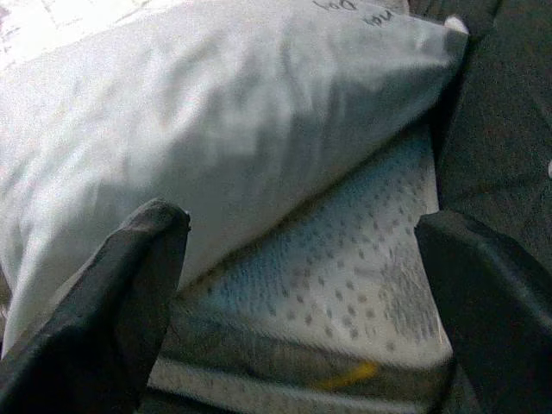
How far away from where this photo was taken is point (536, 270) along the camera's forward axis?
0.067 m

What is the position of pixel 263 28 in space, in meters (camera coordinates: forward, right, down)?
(0.343, -0.012, -0.172)

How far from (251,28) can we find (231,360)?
31.0 centimetres

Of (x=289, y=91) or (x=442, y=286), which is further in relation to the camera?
(x=289, y=91)

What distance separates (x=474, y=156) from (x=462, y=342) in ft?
1.149

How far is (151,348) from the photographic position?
7.8cm

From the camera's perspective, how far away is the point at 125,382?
0.067m

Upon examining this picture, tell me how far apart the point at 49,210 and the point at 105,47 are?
182mm

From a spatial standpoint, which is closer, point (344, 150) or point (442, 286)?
point (442, 286)

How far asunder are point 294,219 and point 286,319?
115mm

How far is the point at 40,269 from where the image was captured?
18.7cm

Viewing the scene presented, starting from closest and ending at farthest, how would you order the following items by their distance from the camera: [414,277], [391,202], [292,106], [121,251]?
[121,251], [292,106], [414,277], [391,202]

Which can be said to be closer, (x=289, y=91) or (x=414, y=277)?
(x=289, y=91)

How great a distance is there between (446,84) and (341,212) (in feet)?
0.700

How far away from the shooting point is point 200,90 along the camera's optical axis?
0.277 m

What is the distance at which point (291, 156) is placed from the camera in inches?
11.56

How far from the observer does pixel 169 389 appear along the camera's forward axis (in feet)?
1.269

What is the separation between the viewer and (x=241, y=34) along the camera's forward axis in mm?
331

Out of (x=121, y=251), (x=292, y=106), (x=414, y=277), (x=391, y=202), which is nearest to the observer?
(x=121, y=251)

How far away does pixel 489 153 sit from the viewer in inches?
13.65

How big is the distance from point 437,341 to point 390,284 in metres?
0.063

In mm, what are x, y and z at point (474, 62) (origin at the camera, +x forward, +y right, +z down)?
(434, 245, -176)

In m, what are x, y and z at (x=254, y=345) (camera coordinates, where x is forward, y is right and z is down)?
(0.302, -0.018, 0.119)
